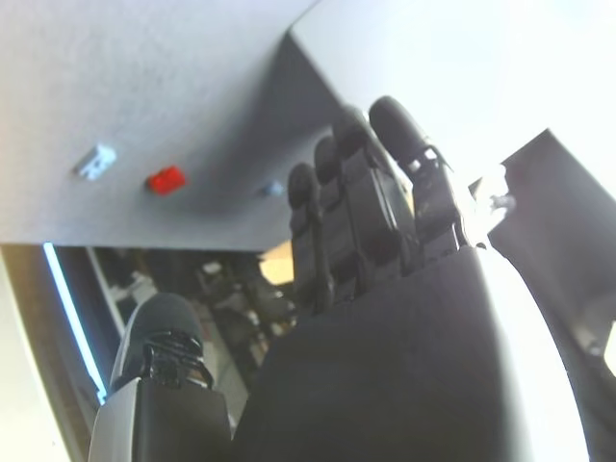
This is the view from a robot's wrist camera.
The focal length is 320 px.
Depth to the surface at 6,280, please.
The surface at 6,280 sits about 45.1 centimeters away.
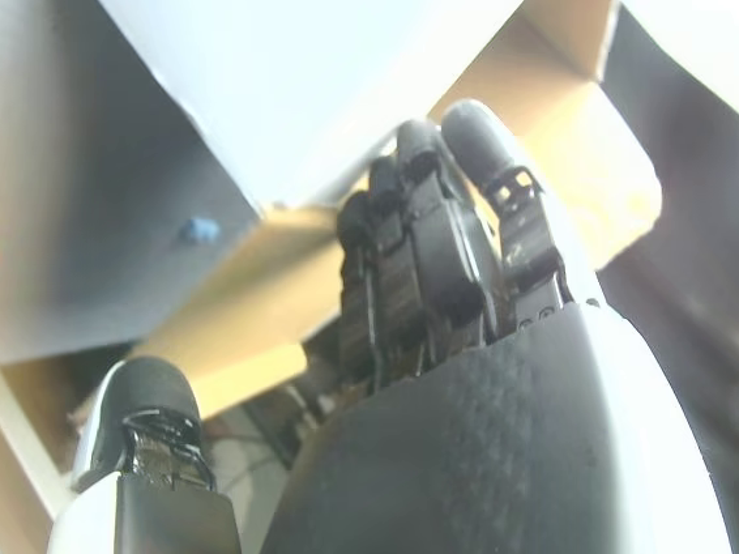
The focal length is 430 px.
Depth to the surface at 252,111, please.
The surface at 252,111 sits about 13.2 centimeters away.
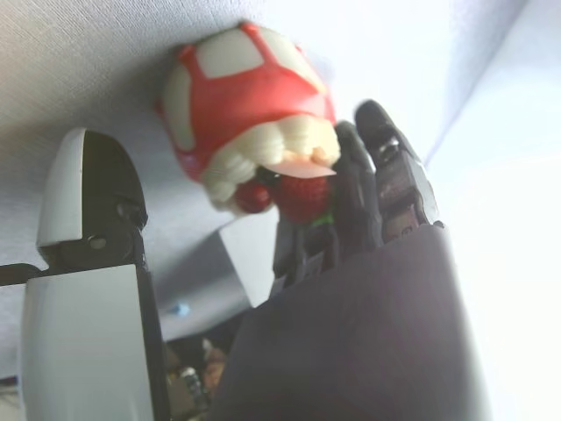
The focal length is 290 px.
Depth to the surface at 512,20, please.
The surface at 512,20 sits about 18.4 centimeters away.
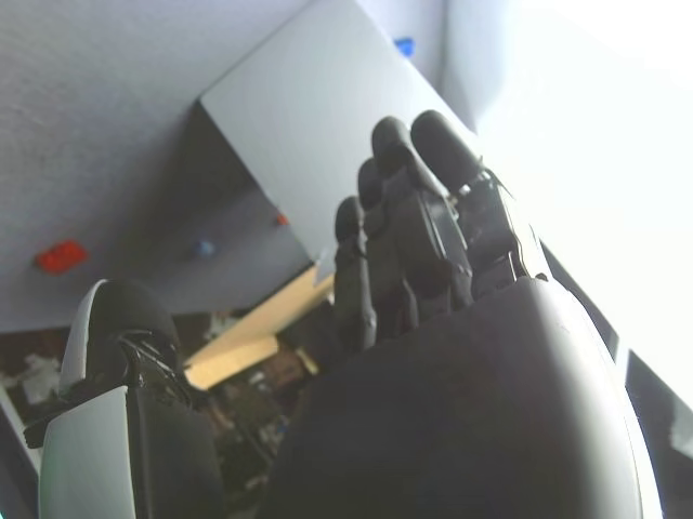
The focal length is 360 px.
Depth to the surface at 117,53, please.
The surface at 117,53 sits about 21.7 centimeters away.
